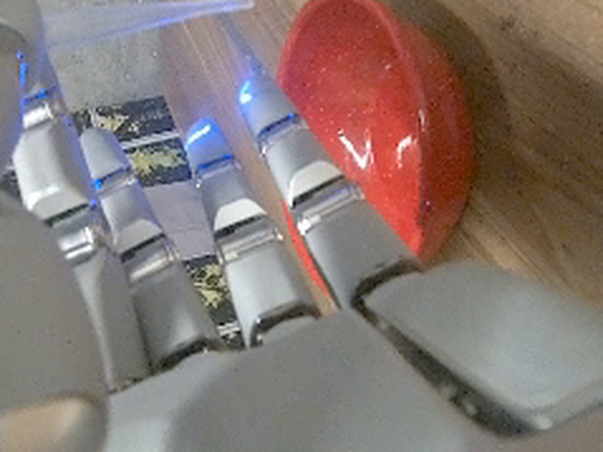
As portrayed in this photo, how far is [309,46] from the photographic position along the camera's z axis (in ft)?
1.150

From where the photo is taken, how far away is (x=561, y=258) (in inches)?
10.62

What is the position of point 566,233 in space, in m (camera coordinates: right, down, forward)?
(0.105, 0.003, 0.264)

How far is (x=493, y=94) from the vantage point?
0.290 metres

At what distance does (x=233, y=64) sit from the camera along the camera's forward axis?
0.609m

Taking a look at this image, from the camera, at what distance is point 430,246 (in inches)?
11.22

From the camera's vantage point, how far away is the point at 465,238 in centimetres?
31.9

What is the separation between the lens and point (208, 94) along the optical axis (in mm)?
714

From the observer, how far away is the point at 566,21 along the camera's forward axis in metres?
0.251

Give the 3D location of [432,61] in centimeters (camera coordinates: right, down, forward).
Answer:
(5.5, -6.7, 27.1)
